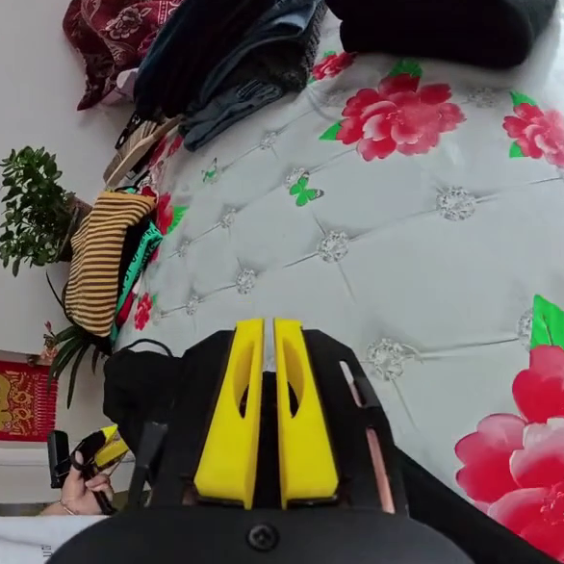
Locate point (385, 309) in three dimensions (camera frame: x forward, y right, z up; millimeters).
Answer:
(211, 84, -20)

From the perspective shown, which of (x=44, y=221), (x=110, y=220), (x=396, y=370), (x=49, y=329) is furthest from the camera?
(x=49, y=329)

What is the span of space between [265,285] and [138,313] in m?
0.35

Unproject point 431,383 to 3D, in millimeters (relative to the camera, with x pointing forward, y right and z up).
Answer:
(170, 110, -68)

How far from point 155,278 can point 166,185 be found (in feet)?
0.81

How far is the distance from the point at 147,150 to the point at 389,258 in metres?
0.84

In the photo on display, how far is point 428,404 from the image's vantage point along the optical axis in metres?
0.17

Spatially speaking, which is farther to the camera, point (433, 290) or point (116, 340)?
point (116, 340)

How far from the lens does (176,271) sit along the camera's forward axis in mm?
447

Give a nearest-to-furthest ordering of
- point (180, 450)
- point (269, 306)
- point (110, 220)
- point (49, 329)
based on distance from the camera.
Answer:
point (180, 450), point (269, 306), point (110, 220), point (49, 329)

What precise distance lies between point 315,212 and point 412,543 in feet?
0.94

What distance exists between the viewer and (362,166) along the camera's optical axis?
26.8cm

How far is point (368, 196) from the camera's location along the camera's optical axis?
254mm

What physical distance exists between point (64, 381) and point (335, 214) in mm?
1907

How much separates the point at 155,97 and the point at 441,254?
545 mm

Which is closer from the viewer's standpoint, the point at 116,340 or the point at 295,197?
the point at 295,197

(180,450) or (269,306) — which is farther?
(269,306)

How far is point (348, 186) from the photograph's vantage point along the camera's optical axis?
0.27 metres

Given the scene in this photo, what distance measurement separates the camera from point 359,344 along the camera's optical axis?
8.49 inches

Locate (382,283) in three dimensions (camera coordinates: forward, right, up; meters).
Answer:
(0.220, 0.084, 0.001)

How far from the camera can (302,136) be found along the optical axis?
0.34 metres

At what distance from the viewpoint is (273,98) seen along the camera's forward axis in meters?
0.40

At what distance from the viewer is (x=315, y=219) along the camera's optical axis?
0.943 feet
